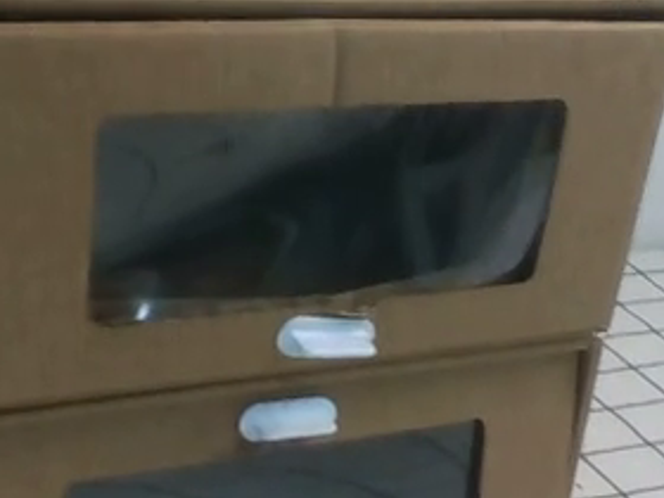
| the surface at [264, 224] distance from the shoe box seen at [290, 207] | 1.0 centimeters |
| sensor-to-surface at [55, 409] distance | 46.7 centimeters |
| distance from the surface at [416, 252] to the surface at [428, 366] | 4.9 centimeters |
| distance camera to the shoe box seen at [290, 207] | 47.4 centimeters |
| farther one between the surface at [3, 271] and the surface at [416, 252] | the surface at [416, 252] |
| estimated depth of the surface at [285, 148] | 46.3 centimeters |
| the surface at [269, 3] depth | 44.2 centimeters |
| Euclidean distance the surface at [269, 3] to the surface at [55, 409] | 14.7 centimeters |
